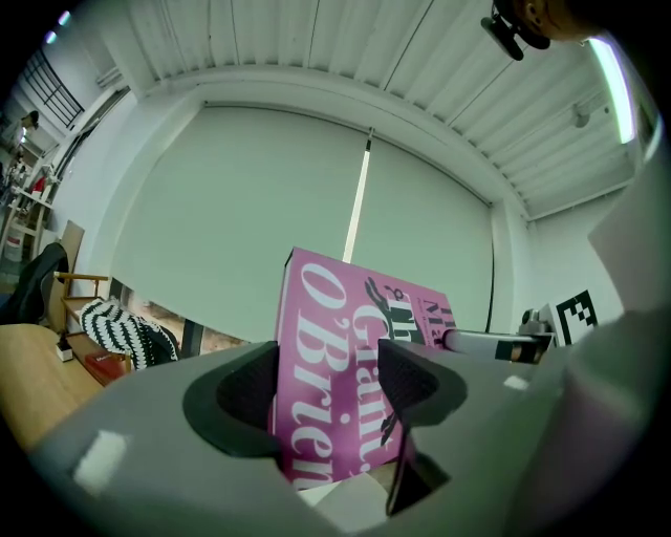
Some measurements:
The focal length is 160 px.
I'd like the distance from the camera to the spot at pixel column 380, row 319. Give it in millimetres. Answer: 111 millimetres.
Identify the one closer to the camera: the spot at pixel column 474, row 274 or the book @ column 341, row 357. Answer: The book @ column 341, row 357.
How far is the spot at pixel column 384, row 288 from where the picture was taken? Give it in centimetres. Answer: 12.4 centimetres.
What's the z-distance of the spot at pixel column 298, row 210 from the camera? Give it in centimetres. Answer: 94.9 centimetres.
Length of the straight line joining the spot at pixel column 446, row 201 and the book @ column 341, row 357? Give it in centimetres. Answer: 172.5 centimetres.
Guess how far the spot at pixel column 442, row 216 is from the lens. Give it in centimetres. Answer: 120.7 centimetres.
